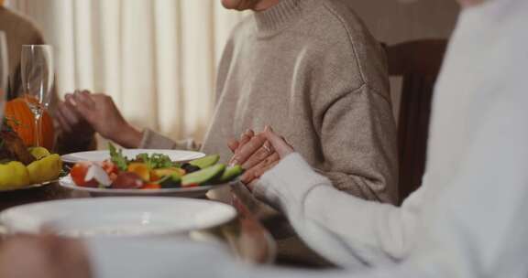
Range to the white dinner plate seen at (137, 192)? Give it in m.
1.79
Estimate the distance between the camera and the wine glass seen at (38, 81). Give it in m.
2.22
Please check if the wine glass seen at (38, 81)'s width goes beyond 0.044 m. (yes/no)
yes
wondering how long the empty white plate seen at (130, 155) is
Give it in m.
0.26
